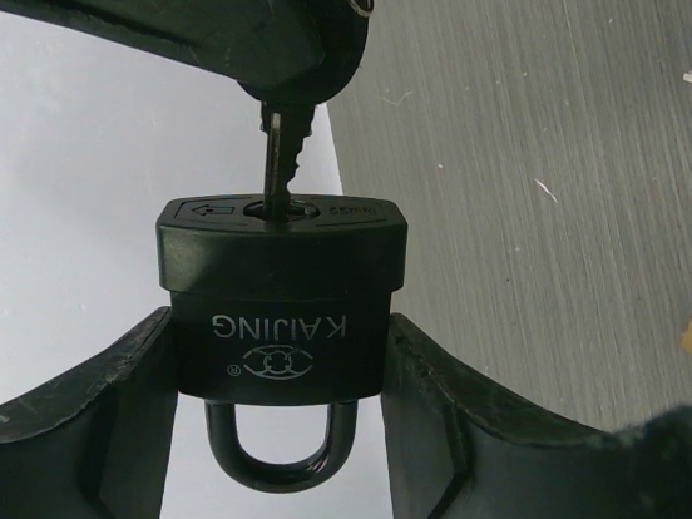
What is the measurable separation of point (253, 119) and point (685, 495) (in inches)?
26.49

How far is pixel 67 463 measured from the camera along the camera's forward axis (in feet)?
0.217

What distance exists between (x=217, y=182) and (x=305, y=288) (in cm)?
56.3

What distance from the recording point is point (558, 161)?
0.388 meters

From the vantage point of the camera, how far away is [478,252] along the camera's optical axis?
48.3 cm

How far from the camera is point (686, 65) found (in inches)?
11.96

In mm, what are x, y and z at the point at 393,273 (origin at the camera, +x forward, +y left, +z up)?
(128, -10, -3)

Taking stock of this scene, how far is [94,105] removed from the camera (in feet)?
1.959

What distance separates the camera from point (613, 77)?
34.0 centimetres

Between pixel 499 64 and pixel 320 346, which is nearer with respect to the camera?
pixel 320 346

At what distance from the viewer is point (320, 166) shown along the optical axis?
0.705 metres

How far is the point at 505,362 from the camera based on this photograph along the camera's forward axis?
476 mm

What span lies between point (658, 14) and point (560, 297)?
18.8 centimetres

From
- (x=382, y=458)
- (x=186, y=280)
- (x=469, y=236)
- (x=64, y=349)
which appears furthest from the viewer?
(x=382, y=458)

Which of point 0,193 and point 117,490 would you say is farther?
point 0,193

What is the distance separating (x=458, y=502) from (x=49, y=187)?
2.035 feet

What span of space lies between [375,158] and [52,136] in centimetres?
36.7

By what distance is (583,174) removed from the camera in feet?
1.222

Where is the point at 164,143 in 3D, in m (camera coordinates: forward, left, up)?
(0.627, 0.217, 0.139)

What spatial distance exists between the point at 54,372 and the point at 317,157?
0.411 metres

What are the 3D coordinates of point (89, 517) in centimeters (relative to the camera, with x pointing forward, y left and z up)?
(7.5, 3.7, -3.8)

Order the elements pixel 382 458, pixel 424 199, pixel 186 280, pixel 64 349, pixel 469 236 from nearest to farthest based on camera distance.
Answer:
pixel 186 280, pixel 469 236, pixel 424 199, pixel 64 349, pixel 382 458

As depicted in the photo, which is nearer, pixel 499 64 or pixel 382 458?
pixel 499 64
